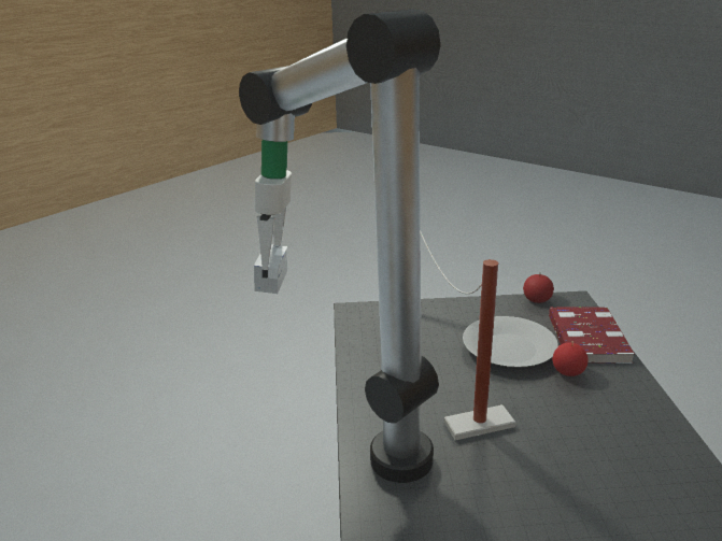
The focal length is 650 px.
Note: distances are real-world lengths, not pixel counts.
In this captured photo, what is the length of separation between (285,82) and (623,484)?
0.84 m

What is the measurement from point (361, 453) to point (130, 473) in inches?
46.19

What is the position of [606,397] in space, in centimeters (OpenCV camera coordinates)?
(48.0, 24.8, 124.8)

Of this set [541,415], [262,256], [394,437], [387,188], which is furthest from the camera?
[541,415]

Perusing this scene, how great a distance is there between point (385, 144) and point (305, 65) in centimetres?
19.7

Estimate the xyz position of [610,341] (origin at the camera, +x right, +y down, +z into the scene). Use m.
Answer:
(0.542, 0.154, 1.383)

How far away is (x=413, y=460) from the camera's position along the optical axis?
1.06 m

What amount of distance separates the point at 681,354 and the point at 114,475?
2097 mm

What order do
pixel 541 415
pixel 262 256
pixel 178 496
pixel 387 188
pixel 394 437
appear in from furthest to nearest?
1. pixel 178 496
2. pixel 541 415
3. pixel 262 256
4. pixel 394 437
5. pixel 387 188

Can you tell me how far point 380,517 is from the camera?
999mm

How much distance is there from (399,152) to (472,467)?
0.56 metres

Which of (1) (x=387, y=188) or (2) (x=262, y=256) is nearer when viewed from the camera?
(1) (x=387, y=188)

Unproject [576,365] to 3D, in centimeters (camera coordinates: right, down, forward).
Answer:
(43.0, 18.9, 127.7)

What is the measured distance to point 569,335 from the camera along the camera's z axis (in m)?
1.41

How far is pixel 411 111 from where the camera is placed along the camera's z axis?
0.83m

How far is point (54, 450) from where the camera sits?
2.12 m

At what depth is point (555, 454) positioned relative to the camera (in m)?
1.11

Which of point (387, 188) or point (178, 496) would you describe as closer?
point (387, 188)

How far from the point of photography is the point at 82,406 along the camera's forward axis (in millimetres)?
2329

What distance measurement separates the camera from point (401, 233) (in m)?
0.89

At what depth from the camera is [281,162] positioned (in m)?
1.09

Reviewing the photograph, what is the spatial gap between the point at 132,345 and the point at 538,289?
178.4 centimetres
